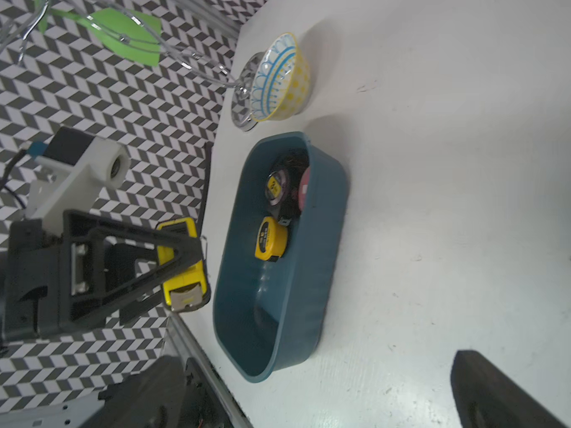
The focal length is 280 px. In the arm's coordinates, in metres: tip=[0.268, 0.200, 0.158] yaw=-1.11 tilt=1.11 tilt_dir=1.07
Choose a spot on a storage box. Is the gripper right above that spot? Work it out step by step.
Storage box: pixel (329, 244)
Where the gripper would land: (473, 340)
Error right in the image ≈ -0.109 m
Error up in the image ≈ 0.075 m
Image right, in the arm's axes = (cos(yaw), sin(yaw)) = (cos(-1.11), sin(-1.11)) = (0.445, -0.896)
Image up, in the arm's axes = (-sin(yaw), cos(yaw)) = (0.896, 0.445)
Move = error right × image right + error up × image up = -0.109 × (0.445, -0.896) + 0.075 × (0.896, 0.445) = (0.019, 0.131) m
New position = tip + move = (0.268, 0.200) + (0.019, 0.131) = (0.287, 0.331) m
Length of the move = √(0.019² + 0.131²) = 0.132 m
Lined up (within 0.02 m)? 0.132 ≥ 0.02, so no
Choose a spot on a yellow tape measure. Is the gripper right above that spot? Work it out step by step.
Yellow tape measure: pixel (270, 240)
Where the gripper would land: (473, 340)
Error right in the image ≈ -0.199 m
Error up in the image ≈ 0.093 m
Image right, in the arm's axes = (cos(yaw), sin(yaw)) = (cos(-1.11), sin(-1.11)) = (0.445, -0.896)
Image up, in the arm's axes = (-sin(yaw), cos(yaw)) = (0.896, 0.445)
Move = error right × image right + error up × image up = -0.199 × (0.445, -0.896) + 0.093 × (0.896, 0.445) = (-0.005, 0.220) m
New position = tip + move = (0.268, 0.200) + (-0.005, 0.220) = (0.263, 0.420) m
Length of the move = √((-0.005)² + 0.220²) = 0.220 m
Lined up (within 0.02 m)? 0.220 ≥ 0.02, so no
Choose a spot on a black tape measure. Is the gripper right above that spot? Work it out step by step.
Black tape measure: pixel (275, 188)
Where the gripper would land: (473, 340)
Error right in the image ≈ -0.179 m
Error up in the image ≈ 0.150 m
Image right, in the arm's axes = (cos(yaw), sin(yaw)) = (cos(-1.11), sin(-1.11)) = (0.445, -0.896)
Image up, in the arm's axes = (-sin(yaw), cos(yaw)) = (0.896, 0.445)
Move = error right × image right + error up × image up = -0.179 × (0.445, -0.896) + 0.150 × (0.896, 0.445) = (0.055, 0.227) m
New position = tip + move = (0.268, 0.200) + (0.055, 0.227) = (0.323, 0.427) m
Length of the move = √(0.055² + 0.227²) = 0.234 m
Lined up (within 0.02 m)? 0.234 ≥ 0.02, so no
